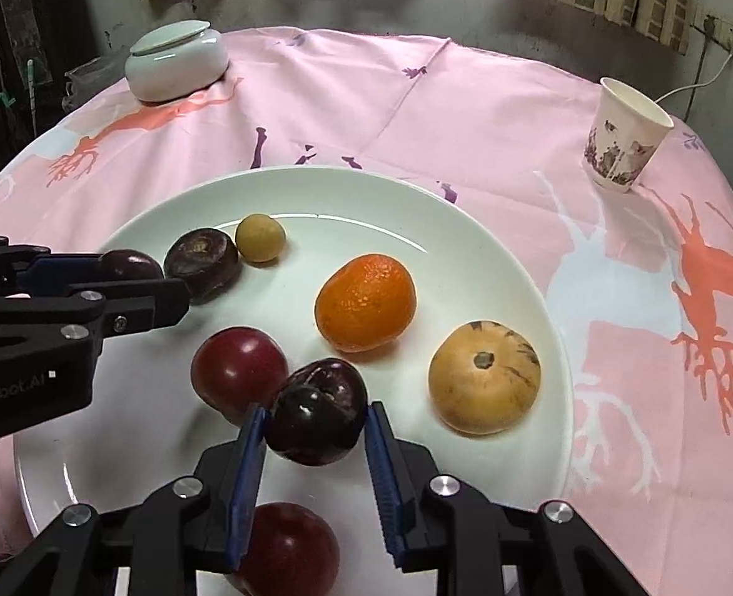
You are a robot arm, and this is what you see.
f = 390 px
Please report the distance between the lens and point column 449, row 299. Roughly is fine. 19 centimeters
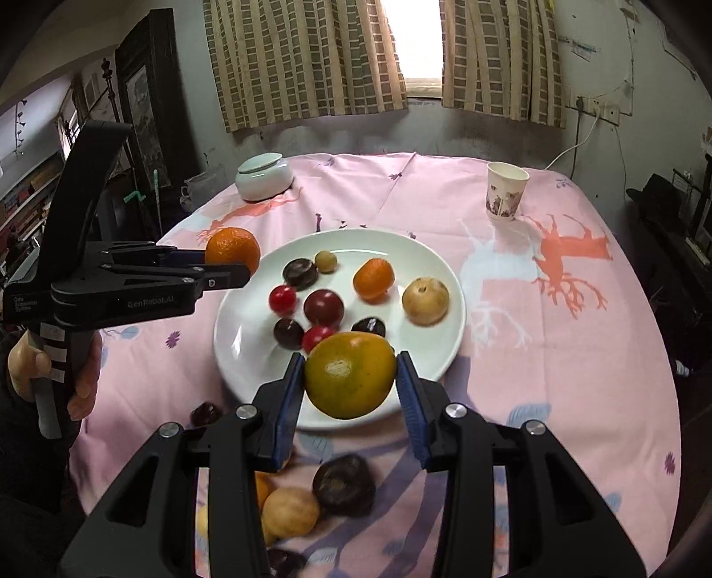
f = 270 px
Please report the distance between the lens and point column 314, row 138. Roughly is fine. 114 centimeters
